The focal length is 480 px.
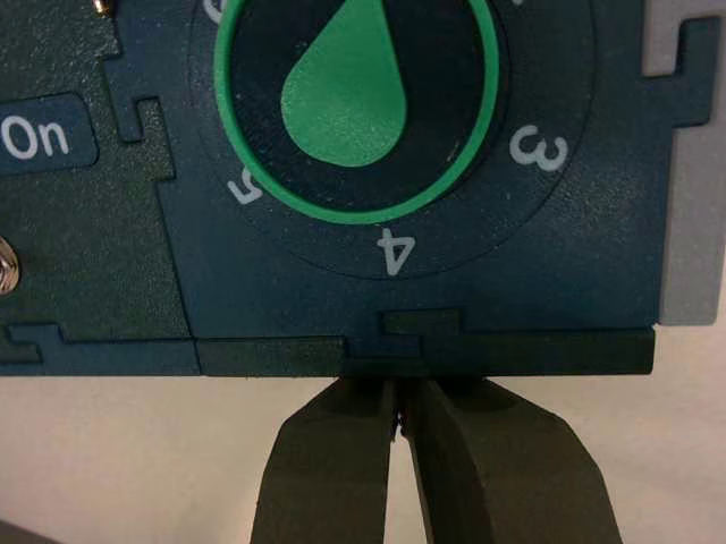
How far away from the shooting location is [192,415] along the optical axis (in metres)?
0.24

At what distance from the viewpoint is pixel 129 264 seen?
0.343 feet

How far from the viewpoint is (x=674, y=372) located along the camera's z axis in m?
0.18

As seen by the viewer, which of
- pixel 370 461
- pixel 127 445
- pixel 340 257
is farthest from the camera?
pixel 127 445

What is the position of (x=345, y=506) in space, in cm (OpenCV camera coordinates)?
(-0.2, 3.4, 6.9)

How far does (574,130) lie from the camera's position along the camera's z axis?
80 millimetres

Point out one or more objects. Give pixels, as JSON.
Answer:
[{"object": "green dial", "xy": [359, 96]}]

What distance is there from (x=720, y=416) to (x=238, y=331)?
0.19 meters

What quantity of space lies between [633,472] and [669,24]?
0.19m

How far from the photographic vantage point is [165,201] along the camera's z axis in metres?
0.10

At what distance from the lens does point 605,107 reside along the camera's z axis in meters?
0.08

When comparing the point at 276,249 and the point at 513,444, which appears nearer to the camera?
the point at 513,444

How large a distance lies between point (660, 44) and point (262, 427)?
0.22 metres

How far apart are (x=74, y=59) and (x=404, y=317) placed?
0.08m

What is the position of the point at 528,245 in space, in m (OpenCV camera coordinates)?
(0.031, -0.005, 0.089)

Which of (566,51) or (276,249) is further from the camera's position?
(276,249)

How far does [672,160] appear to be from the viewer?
8.0cm

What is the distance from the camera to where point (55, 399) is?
10.11 inches
